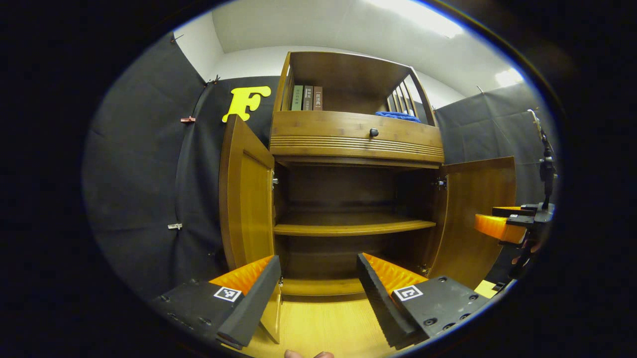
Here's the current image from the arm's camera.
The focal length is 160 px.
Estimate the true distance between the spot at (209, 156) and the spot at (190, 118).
around 0.347 meters
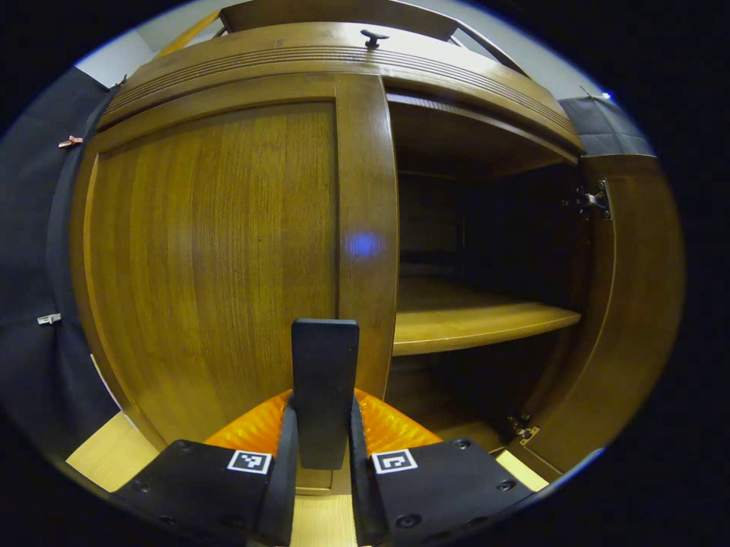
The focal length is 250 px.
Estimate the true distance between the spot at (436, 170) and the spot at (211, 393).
around 0.532 meters
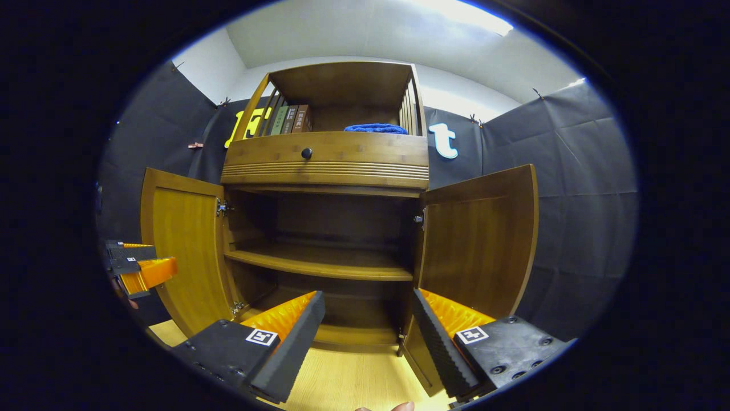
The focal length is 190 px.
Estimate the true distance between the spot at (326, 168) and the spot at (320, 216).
around 0.384 meters
